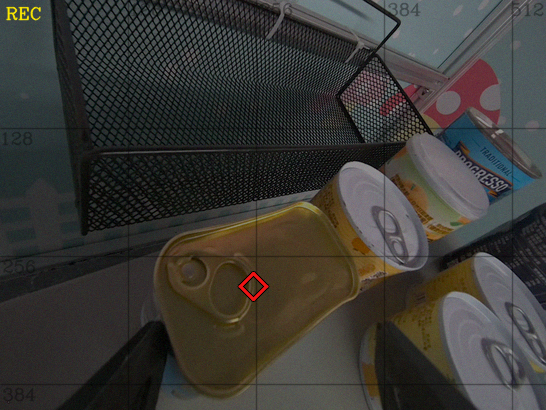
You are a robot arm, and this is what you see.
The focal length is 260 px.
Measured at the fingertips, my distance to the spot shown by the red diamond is 0.7 in.
